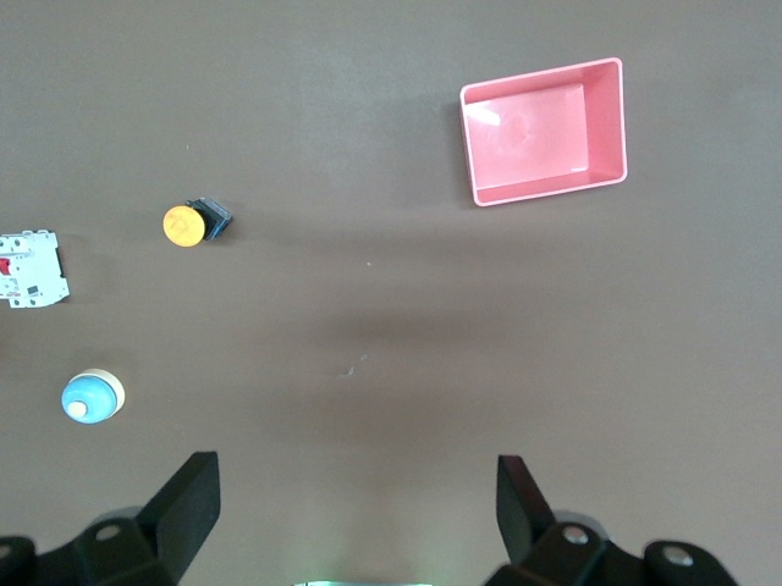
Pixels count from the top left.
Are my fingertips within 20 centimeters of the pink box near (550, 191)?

No

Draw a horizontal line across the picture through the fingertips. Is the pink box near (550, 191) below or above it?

Above

